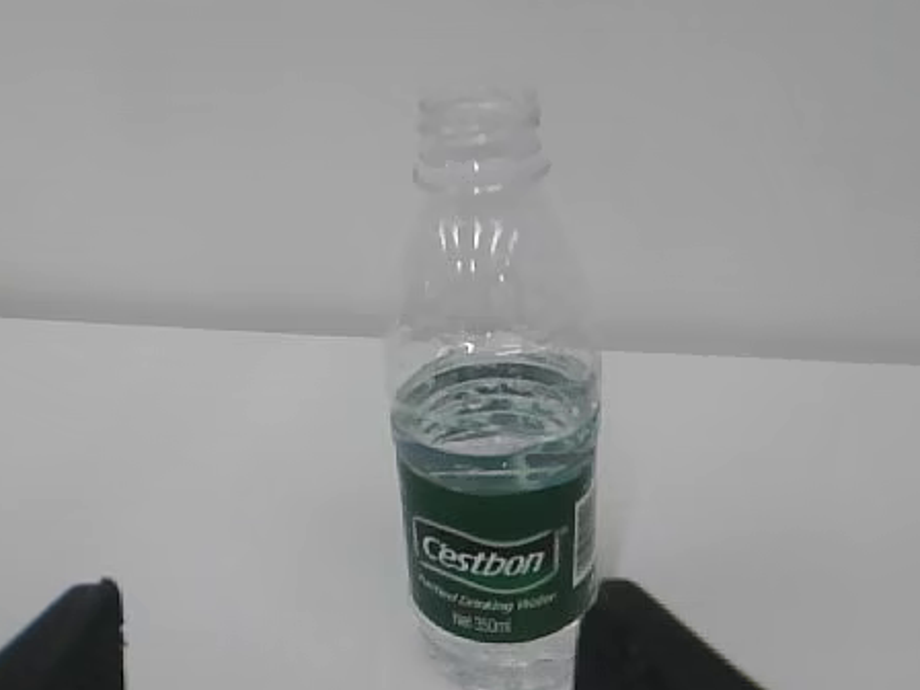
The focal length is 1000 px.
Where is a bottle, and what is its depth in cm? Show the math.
Location: (491, 348)
Opposite edges: (392, 401), (599, 385)
Size in the image = sqrt((599 - 392)^2 + (401 - 385)^2) = 208 px
Physical size: about 5.7 cm
Distance = focal length * physical size / size in the image = 1000 * 5.7 / 208 = 27.4 cm
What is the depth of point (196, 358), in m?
0.530
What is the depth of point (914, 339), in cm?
45.6
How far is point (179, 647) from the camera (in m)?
0.344
